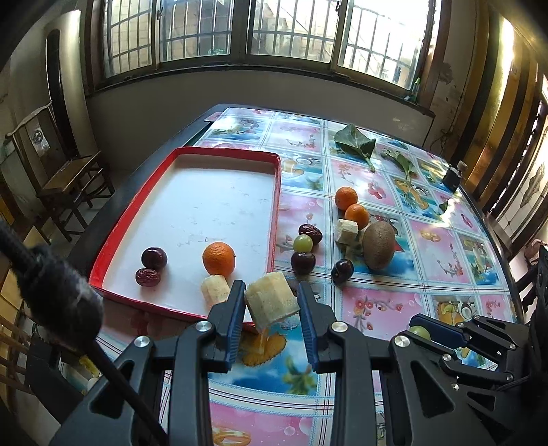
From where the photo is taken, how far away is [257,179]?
33.6 centimetres

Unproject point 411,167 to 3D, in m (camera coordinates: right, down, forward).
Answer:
(0.369, -0.172, 0.452)

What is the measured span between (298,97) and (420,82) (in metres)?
0.846

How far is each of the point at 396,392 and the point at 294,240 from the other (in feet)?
0.671

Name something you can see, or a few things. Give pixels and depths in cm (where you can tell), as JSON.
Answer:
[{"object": "wooden chair", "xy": [65, 178]}, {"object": "dark cherry", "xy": [154, 257], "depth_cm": 19.6}, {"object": "red tray", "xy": [276, 191], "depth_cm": 28.6}, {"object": "small dark box", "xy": [451, 177]}, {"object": "pale banana chunk", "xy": [271, 302], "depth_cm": 9.9}, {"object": "red date", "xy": [147, 277], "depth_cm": 18.7}]

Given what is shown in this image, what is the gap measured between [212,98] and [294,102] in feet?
1.687

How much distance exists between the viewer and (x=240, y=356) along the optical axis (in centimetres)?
16.7

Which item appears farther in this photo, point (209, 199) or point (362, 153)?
point (362, 153)

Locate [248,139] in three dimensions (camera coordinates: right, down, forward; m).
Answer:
(-0.052, -0.208, 0.443)

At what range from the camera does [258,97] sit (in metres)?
1.094

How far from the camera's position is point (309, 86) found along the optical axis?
101.5 cm

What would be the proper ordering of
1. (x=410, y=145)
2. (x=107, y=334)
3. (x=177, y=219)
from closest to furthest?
(x=107, y=334), (x=177, y=219), (x=410, y=145)

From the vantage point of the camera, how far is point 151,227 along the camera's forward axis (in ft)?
0.817

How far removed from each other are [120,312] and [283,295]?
19.4 cm

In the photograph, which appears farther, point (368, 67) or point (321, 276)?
point (368, 67)

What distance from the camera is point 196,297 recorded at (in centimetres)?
19.7

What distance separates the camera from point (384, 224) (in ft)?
0.774

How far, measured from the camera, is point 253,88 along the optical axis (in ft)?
3.443
